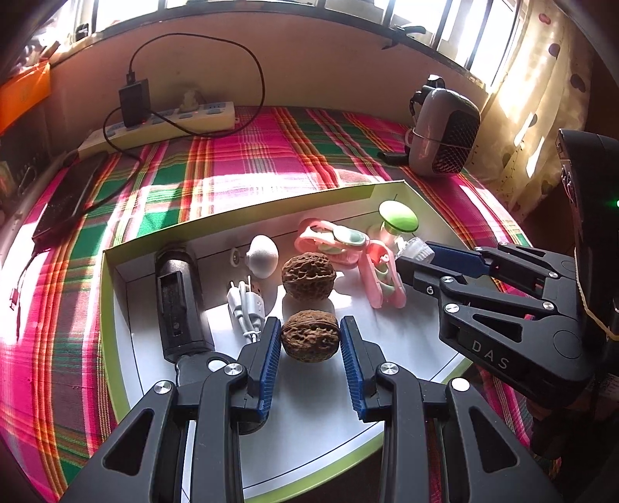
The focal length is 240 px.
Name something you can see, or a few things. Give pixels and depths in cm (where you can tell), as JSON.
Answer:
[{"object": "white box", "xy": [391, 189], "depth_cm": 20.0}, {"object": "brown walnut", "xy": [310, 336], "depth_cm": 11.0}, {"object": "black tube", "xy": [180, 298], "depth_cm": 11.2}, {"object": "white cable", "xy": [246, 305]}]

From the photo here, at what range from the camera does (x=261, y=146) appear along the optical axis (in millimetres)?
264

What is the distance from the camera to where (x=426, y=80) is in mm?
383

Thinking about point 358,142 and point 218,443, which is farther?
point 358,142

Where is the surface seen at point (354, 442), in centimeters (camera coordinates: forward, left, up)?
(10.1, -2.4, -9.7)

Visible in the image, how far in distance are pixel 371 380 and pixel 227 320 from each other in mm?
91

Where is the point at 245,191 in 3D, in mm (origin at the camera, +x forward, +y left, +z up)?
(205, 59, 65)

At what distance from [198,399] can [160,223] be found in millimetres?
153

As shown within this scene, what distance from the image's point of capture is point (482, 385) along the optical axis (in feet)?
0.42

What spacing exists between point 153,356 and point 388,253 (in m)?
0.17

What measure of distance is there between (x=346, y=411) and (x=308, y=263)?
87 mm

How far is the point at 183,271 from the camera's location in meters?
0.12

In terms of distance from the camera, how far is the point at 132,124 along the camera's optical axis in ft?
0.76

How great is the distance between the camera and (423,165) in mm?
273

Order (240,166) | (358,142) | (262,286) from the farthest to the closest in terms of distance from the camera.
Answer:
(358,142) → (240,166) → (262,286)

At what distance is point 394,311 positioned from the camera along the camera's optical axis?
156 millimetres

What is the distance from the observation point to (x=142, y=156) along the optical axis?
0.750 feet

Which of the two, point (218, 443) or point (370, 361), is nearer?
point (218, 443)
